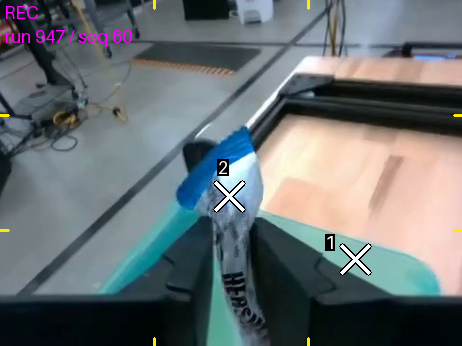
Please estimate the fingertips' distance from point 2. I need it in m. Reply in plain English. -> The fingertips are 0.016 m from point 2.
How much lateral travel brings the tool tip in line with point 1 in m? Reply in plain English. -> Best guess: 0.088 m right.
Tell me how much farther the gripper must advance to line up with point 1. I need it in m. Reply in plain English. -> Point 1: 0.075 m.
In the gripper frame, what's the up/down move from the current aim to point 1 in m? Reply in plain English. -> Nudge it 0.065 m down.
